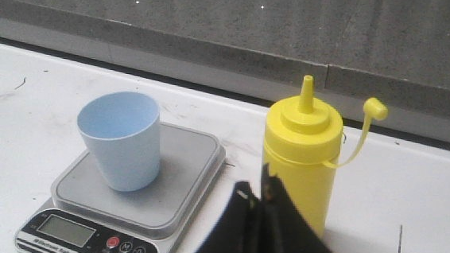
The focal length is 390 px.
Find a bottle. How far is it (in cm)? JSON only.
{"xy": [303, 160], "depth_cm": 29.8}
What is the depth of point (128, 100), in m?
0.398
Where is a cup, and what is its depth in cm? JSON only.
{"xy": [121, 140], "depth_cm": 34.3}
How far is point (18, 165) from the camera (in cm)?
48.2
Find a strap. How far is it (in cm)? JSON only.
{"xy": [367, 120], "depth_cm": 24.1}
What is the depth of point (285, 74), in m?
0.545
